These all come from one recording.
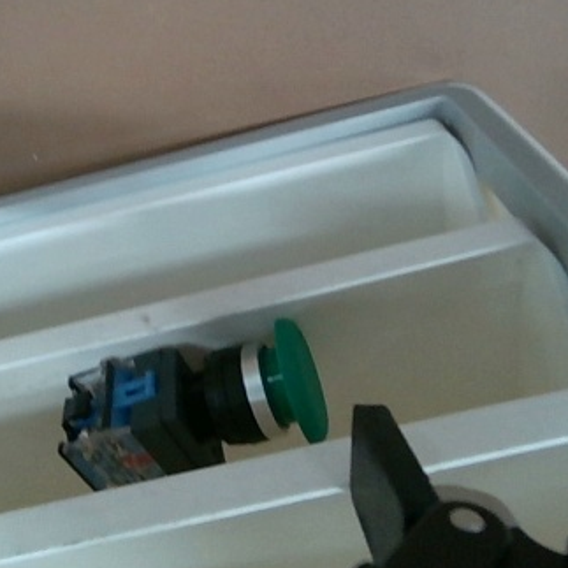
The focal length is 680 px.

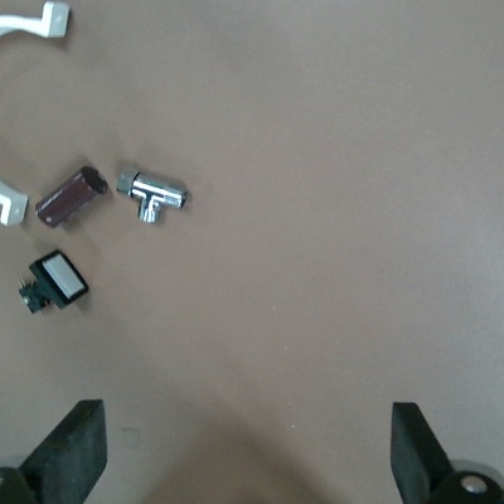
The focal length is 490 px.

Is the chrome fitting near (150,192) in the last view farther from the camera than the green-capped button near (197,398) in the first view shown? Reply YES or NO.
YES.
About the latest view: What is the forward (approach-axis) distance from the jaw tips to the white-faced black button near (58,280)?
Around 0.286 metres.
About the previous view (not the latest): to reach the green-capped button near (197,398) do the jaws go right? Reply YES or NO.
YES.
